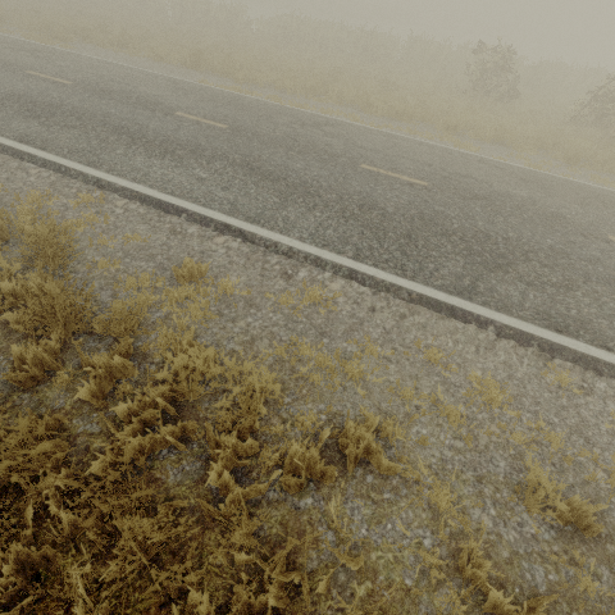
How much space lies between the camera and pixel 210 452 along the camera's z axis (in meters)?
3.51

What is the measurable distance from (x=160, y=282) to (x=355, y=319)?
2.54m

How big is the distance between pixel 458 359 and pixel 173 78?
13325 mm

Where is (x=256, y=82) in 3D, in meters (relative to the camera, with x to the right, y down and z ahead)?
(-1.89, -8.48, 15.16)

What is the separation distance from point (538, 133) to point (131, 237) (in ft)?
42.3

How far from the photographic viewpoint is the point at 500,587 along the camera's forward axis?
3114 mm

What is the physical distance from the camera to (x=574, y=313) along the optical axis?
5.60 m

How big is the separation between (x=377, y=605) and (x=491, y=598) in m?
0.79

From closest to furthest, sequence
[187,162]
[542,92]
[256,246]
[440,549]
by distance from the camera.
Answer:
[440,549] < [256,246] < [187,162] < [542,92]

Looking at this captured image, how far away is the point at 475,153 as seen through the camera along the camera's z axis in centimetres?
1157

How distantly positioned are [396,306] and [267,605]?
143 inches

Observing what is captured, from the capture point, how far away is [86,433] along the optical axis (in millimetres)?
3761

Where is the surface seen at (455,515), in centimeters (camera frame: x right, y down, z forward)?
(124, 174, 348)

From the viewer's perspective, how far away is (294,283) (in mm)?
5711

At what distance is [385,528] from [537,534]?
50.7 inches

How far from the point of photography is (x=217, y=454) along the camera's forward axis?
139 inches

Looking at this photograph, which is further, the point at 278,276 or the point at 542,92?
the point at 542,92

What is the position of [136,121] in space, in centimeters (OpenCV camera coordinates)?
(-393, -431, 937)

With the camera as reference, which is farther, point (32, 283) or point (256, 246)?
point (256, 246)

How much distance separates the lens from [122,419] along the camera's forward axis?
369 centimetres

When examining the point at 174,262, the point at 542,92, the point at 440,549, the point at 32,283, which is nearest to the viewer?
the point at 440,549

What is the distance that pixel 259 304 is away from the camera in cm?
528

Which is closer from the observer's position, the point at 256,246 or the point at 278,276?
the point at 278,276
